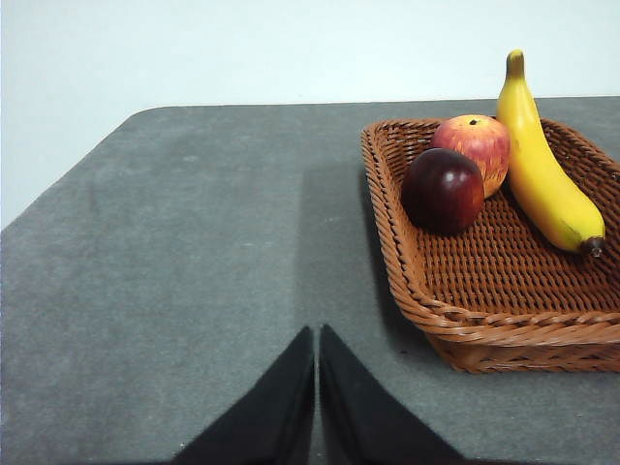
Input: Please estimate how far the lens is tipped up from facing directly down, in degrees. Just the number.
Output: 57
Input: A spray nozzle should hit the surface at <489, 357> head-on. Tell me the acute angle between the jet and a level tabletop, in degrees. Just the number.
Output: 18
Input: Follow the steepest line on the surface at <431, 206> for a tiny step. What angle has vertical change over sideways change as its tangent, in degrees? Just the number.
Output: 87
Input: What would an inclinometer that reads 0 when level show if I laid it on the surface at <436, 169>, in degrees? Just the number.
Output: 37
